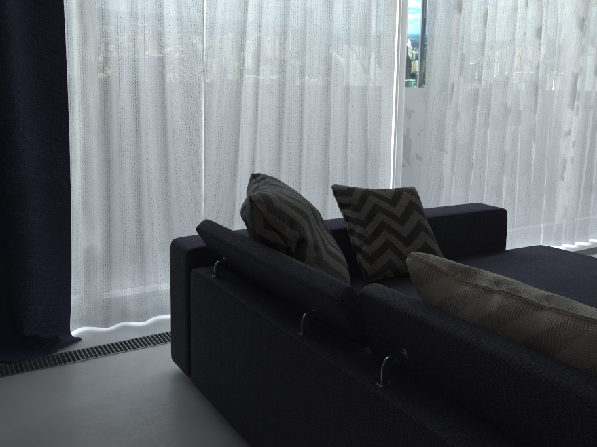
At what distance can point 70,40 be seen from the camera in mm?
2298

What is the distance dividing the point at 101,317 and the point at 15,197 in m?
0.66

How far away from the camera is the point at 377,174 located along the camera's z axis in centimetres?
328

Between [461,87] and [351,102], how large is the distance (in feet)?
2.36

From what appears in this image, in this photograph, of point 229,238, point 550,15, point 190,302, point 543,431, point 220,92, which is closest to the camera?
point 543,431

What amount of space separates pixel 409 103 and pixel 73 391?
2390mm

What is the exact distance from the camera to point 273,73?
2.82 metres

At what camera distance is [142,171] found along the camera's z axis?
8.43ft

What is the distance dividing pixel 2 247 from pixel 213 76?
3.70ft

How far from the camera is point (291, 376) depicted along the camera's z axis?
1.51 metres

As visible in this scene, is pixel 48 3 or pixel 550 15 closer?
pixel 48 3

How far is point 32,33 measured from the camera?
219 cm

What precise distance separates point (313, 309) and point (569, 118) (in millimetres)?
3111

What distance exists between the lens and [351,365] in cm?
134

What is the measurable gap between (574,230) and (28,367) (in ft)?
11.6

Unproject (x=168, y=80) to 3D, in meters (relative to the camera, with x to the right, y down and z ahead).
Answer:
(-0.57, -0.63, 2.57)

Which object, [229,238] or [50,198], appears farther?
[50,198]

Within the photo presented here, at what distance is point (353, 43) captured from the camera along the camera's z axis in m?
3.06

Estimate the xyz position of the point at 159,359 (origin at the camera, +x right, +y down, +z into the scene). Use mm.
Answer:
(-535, 523, 2359)

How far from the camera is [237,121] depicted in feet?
8.90

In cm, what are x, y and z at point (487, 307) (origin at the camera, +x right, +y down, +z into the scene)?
(35, 15, 113)

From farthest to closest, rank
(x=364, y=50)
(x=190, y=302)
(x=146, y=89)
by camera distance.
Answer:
(x=364, y=50) → (x=146, y=89) → (x=190, y=302)

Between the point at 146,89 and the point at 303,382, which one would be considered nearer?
the point at 303,382
